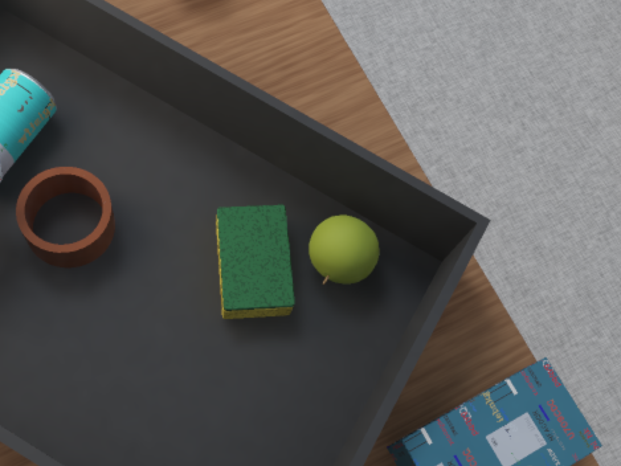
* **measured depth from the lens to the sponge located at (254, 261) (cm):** 82.6
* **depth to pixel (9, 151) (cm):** 82.3
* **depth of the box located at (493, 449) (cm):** 77.1
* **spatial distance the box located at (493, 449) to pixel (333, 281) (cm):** 22.5
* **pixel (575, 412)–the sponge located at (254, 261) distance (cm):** 34.4
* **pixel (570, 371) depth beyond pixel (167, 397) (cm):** 85.2
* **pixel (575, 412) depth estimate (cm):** 79.5
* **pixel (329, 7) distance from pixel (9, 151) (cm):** 120.0
